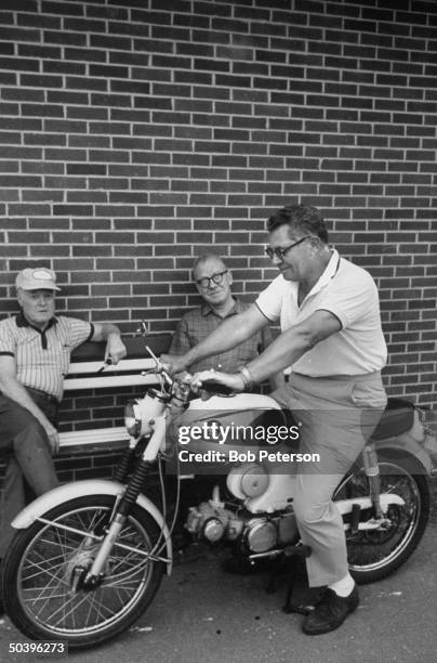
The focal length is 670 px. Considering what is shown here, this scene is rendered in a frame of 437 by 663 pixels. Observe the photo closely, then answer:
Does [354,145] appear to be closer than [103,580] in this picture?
No

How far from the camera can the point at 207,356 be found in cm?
328

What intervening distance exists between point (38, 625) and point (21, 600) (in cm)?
16

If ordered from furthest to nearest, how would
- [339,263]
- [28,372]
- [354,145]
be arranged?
[354,145] > [28,372] > [339,263]

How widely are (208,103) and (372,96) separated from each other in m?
1.19

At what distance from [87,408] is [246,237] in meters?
1.52

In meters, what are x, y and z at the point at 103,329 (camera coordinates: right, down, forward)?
(-0.70, -0.01, 4.06)

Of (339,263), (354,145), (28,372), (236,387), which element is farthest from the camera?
(354,145)

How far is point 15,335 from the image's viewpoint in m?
3.76

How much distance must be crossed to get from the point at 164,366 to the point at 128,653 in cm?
127

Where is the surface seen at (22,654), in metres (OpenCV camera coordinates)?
(-0.85, 1.39, 2.88)

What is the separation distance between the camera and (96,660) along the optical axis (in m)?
2.89

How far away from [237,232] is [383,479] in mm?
1827

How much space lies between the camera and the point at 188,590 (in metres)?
3.43

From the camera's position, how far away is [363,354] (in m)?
3.14

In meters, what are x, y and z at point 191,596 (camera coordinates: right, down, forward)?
(-0.13, 1.34, 3.38)

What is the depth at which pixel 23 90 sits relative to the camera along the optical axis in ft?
12.5

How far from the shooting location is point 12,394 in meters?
3.61

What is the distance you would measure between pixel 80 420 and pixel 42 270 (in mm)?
1035

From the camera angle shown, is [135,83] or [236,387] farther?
[135,83]

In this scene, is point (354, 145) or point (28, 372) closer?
point (28, 372)

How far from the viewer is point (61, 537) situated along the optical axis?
2891 millimetres

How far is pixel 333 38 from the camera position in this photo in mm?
4422
